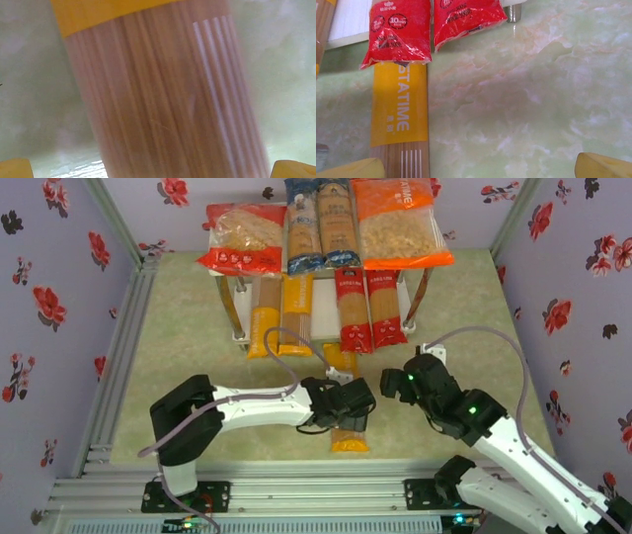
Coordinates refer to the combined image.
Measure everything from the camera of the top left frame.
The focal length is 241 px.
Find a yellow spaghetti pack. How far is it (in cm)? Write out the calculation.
Location: (161, 118)
Edge pixels: (82, 98), (239, 59)
Span in the image = √((239 - 82)² + (98 - 59)²) = 162 px
Physical span ≈ 7.7 cm
Depth = focal length × physical span / span in the image = 241 × 7.7 / 162 = 11.5 cm
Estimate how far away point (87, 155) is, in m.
0.130
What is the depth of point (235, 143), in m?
0.110
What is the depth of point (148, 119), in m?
0.107
